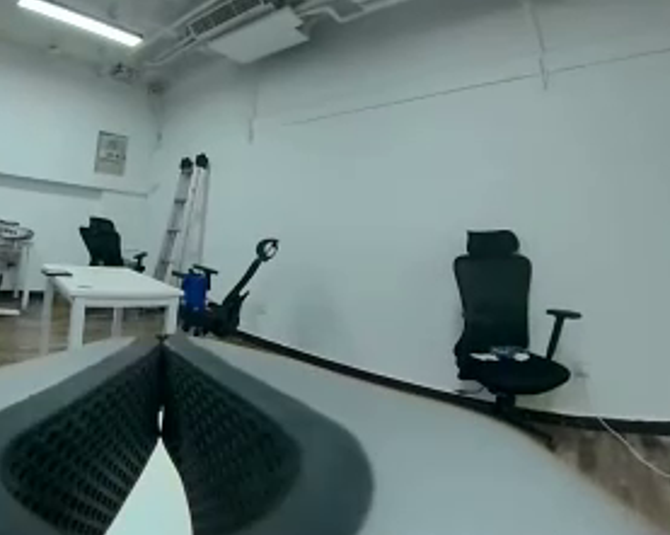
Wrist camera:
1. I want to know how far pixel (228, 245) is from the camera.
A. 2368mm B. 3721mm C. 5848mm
B.
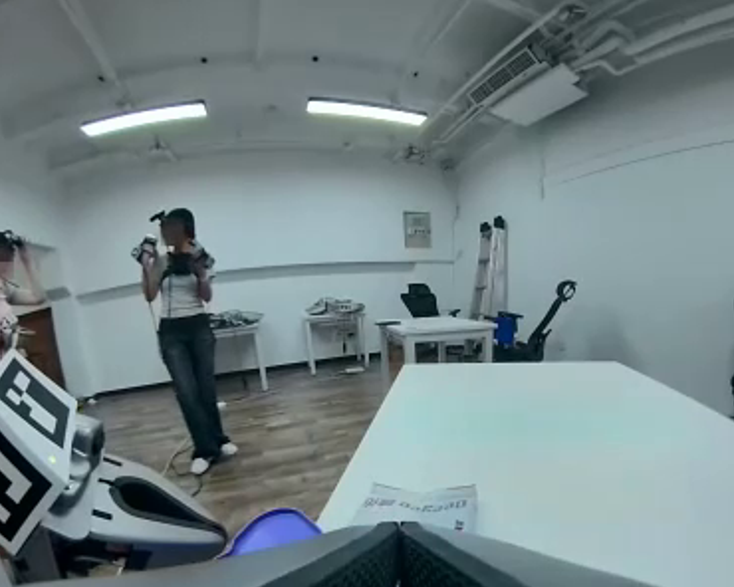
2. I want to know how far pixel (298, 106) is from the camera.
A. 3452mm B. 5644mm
A.
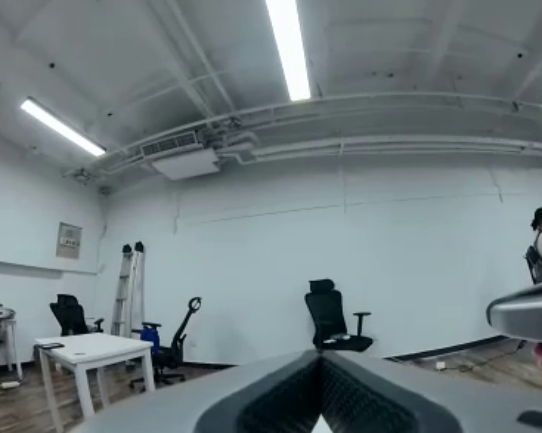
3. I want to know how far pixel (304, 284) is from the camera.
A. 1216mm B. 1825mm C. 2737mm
C.
